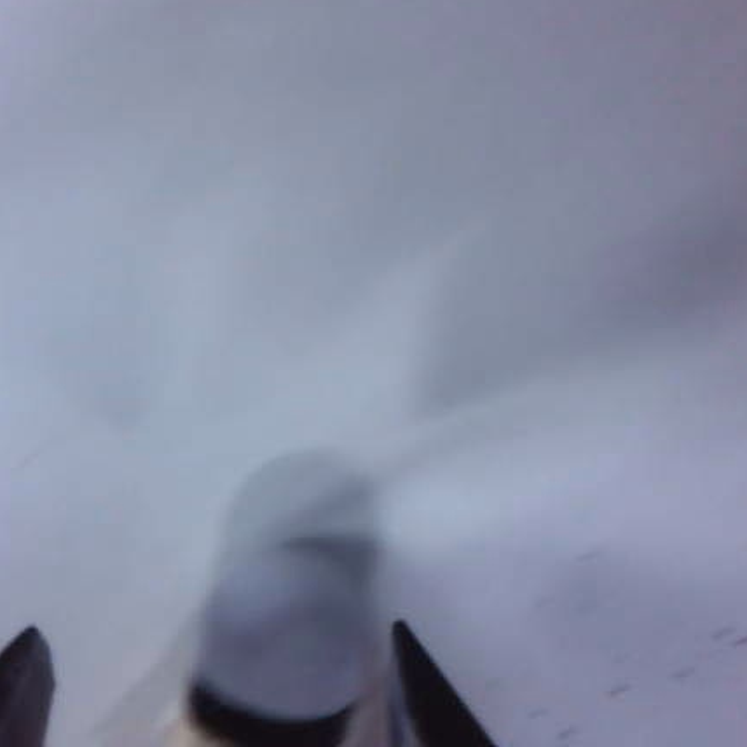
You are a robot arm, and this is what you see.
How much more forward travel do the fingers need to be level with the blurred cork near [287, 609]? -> Around 0.034 metres
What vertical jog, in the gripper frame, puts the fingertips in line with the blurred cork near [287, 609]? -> 0.038 metres down
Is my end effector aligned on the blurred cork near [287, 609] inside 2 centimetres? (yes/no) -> No
